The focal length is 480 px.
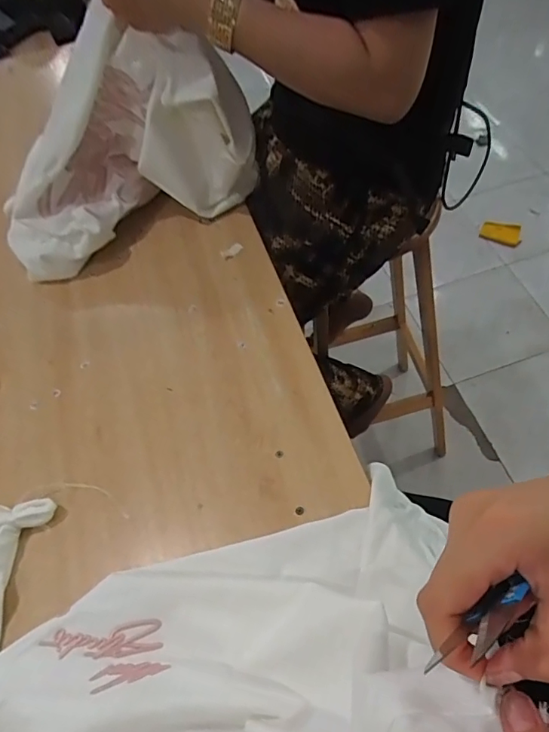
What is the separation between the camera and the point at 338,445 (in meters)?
0.466

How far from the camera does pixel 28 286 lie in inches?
27.83

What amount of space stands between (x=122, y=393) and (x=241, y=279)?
0.673 feet

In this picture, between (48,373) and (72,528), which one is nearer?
(72,528)

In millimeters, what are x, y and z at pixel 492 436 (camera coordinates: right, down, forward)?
(623, 203, 1277)

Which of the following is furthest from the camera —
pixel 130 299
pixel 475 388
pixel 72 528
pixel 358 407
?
pixel 475 388

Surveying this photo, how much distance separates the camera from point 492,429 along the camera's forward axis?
4.236 ft

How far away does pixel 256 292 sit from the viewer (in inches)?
24.73

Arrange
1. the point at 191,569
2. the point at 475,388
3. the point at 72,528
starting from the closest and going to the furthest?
the point at 191,569, the point at 72,528, the point at 475,388

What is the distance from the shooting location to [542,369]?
1.385 metres

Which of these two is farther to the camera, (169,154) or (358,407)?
(358,407)

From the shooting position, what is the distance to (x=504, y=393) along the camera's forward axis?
4.471 feet

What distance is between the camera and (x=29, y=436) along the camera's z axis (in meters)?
0.553

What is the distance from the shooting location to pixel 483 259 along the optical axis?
1784 mm

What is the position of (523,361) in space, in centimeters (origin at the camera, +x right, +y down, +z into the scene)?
(77.3, -0.8, 141.5)

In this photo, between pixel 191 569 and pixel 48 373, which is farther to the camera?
pixel 48 373

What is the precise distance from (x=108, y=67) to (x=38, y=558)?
1.796ft

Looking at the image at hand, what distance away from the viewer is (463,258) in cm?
177.6

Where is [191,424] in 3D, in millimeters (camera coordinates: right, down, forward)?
(-83, 68, 520)

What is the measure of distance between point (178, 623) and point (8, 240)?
563 millimetres

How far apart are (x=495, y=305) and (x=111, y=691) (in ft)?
4.971

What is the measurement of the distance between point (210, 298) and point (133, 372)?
134 mm

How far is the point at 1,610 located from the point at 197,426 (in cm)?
23.7
